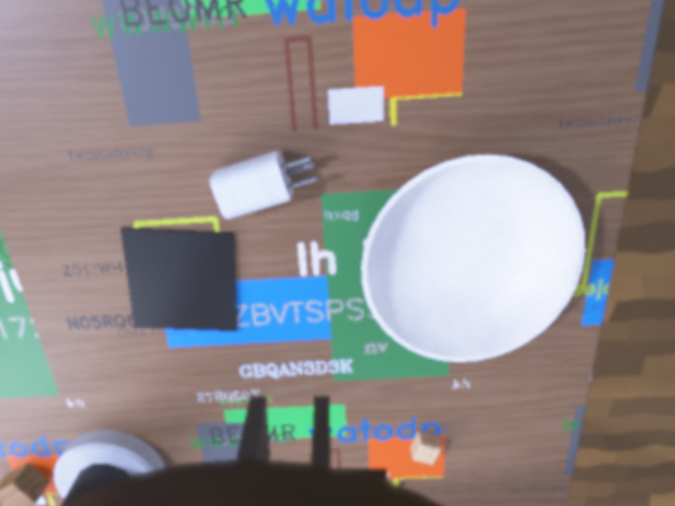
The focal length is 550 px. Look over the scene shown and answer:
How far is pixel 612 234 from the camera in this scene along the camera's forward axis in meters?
0.392

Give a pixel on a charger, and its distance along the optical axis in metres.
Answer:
(256, 184), 0.345 metres

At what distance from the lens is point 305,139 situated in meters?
0.367

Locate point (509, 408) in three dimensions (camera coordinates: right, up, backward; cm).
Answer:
(14.1, -13.0, -44.4)

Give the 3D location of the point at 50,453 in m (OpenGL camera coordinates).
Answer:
(-0.248, -0.175, -0.455)

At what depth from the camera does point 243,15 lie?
0.342 meters

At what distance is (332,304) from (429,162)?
0.121 metres

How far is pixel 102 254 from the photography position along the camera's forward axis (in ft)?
1.287

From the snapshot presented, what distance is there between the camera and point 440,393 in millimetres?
438

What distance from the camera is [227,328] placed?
16.13 inches

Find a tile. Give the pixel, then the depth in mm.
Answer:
(180, 278), 395 mm

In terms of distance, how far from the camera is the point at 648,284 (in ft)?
4.392

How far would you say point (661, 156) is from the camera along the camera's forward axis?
4.045ft

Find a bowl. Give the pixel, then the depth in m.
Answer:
(473, 258), 0.393 m

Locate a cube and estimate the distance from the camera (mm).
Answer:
(425,447), 435 mm
